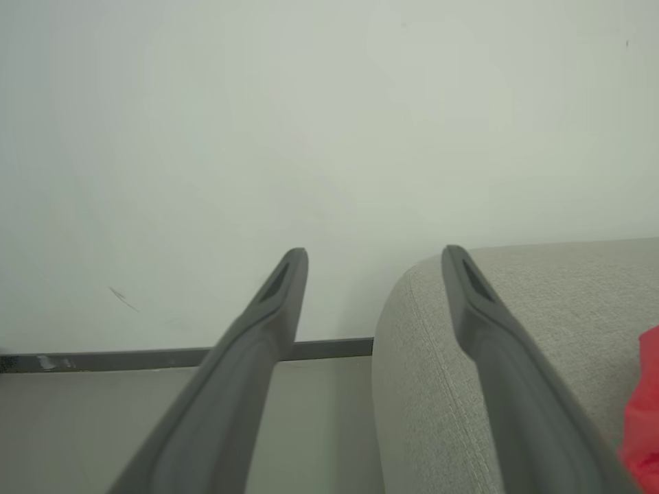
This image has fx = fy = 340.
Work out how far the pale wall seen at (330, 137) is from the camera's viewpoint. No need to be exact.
56 centimetres.
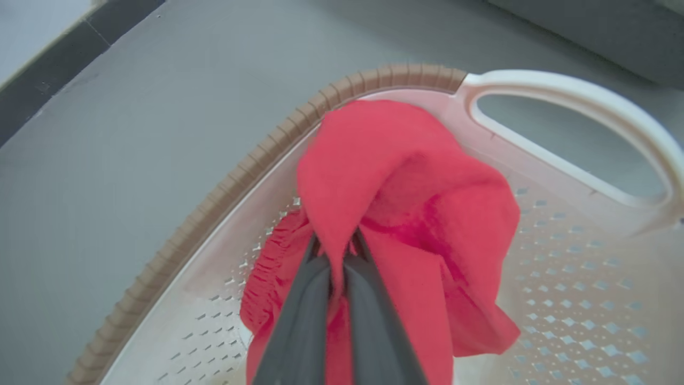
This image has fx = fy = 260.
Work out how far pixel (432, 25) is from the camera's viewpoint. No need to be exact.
38 centimetres.
